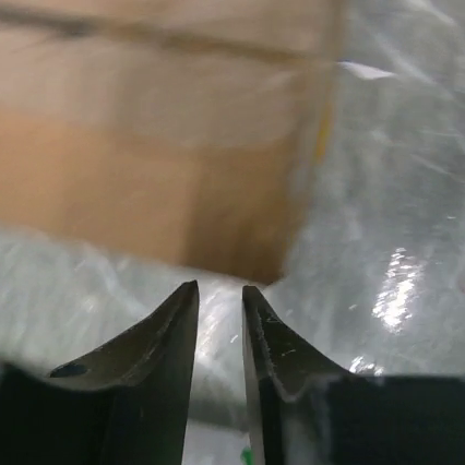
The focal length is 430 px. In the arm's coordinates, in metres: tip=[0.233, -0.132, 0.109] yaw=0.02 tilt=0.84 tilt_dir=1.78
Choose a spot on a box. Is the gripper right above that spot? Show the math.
Box: at (152, 132)
Going straight down, the gripper lands at: (261, 266)
Offset right in the image ≈ -0.007 m
Offset up in the image ≈ 0.048 m
Image right, in the arm's axes = (cos(yaw), sin(yaw)) = (cos(0.02), sin(0.02)) = (1.000, 0.020)
Image up, in the arm's axes = (-sin(yaw), cos(yaw)) = (-0.020, 1.000)
Move = offset right × image right + offset up × image up = -0.007 × (1.000, 0.020) + 0.048 × (-0.020, 1.000) = (-0.008, 0.048) m
Target = tip + move = (0.233, -0.132) + (-0.008, 0.048) = (0.225, -0.084) m
Distance to move = √((-0.008)² + 0.048²) = 0.049 m
Lined up (within 0.02 m)? 0.049 ≥ 0.02, so no
